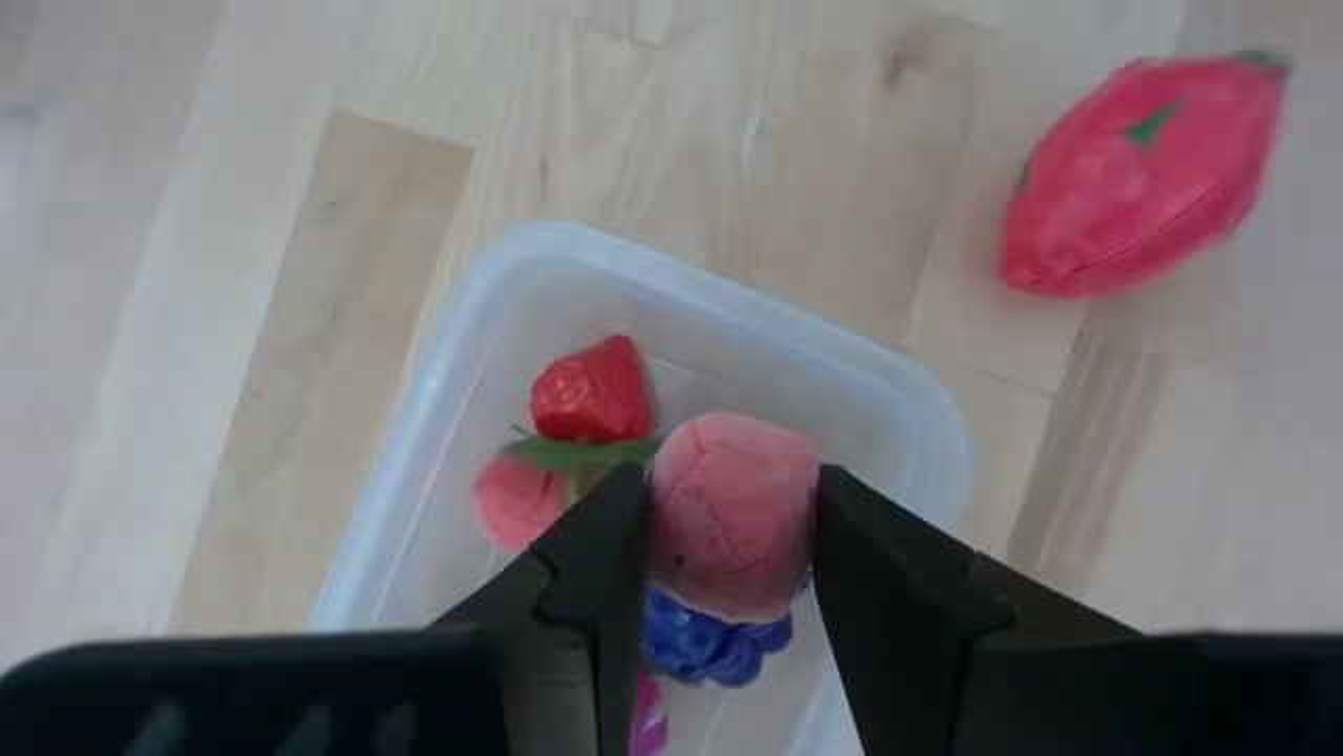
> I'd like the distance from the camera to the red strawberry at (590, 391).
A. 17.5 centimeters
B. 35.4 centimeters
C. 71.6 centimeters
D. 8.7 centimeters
A. 17.5 centimeters
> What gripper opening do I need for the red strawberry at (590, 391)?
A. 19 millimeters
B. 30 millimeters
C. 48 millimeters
B. 30 millimeters
